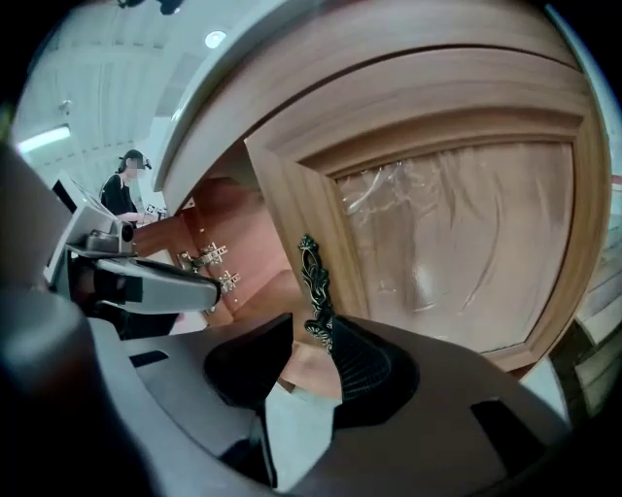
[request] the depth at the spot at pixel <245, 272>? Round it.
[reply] 15 in.
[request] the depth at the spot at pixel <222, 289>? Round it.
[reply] 12 in.
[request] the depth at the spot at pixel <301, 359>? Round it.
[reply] 17 in.
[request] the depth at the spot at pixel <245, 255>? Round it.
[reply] 15 in.
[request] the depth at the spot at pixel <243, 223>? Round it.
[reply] 16 in.
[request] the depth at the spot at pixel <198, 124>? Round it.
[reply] 4 in.
